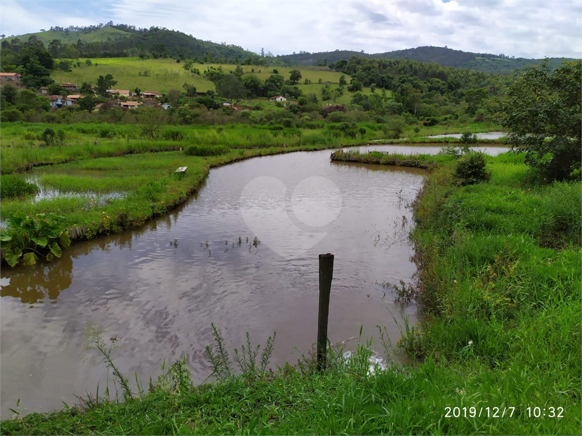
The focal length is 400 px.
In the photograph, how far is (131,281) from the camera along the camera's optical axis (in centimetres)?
649

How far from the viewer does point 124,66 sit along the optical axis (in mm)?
62438

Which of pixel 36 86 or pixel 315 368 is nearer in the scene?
pixel 315 368

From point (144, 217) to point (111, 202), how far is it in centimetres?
125

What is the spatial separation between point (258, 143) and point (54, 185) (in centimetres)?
1431

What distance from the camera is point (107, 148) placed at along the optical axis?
19.0 metres

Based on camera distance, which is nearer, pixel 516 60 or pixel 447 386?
pixel 447 386

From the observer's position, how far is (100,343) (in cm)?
466

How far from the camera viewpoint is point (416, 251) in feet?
25.5

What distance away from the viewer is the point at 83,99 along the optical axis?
36.8 metres

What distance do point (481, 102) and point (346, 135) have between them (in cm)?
2515

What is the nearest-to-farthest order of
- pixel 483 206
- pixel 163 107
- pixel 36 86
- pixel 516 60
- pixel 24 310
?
pixel 24 310, pixel 483 206, pixel 163 107, pixel 36 86, pixel 516 60

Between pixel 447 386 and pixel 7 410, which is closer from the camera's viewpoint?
pixel 447 386

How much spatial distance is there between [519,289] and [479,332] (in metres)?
1.10

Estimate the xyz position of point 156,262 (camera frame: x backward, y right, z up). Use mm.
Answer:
(-7324, -2476, -818)

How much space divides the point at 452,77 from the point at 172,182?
2826 inches

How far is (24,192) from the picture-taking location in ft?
36.5

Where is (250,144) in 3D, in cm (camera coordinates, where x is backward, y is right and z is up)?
(-2459, -247, 453)

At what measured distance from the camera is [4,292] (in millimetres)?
6117

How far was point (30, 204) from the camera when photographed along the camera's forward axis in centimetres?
923

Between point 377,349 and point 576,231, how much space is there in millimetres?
4085

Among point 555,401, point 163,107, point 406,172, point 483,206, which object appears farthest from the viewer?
point 163,107

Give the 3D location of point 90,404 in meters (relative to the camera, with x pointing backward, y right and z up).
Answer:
(-3.27, -1.65, -1.53)
